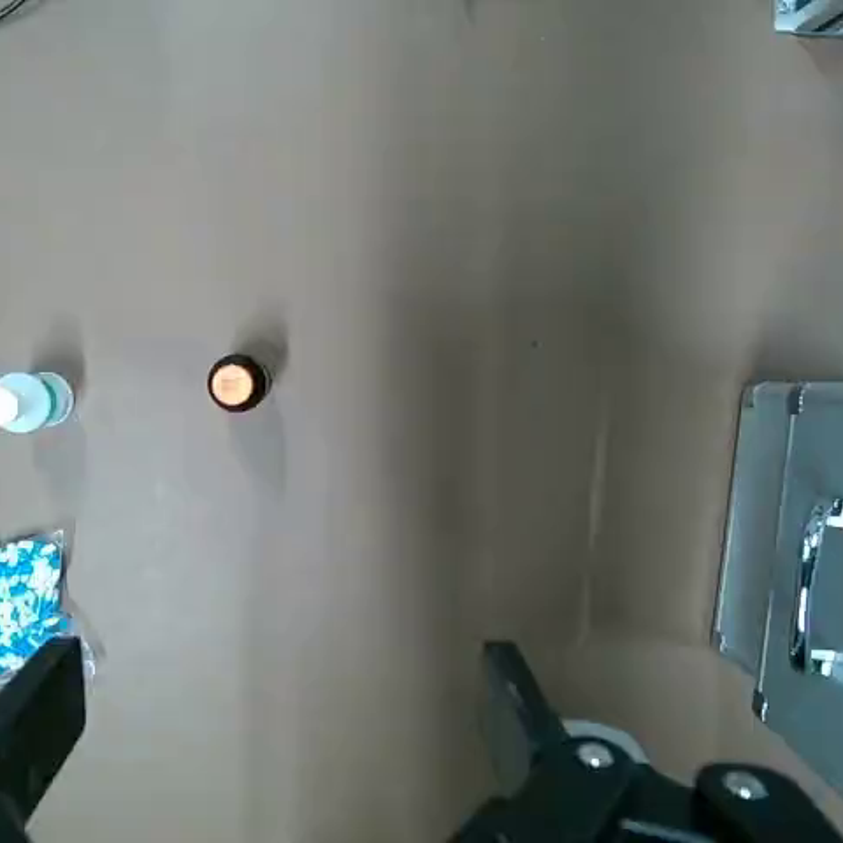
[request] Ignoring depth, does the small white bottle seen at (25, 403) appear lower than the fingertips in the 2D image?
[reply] no
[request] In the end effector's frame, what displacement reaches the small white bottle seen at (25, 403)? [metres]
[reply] left by 0.218, then up by 0.027, then forward by 0.350
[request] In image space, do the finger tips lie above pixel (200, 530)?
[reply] no
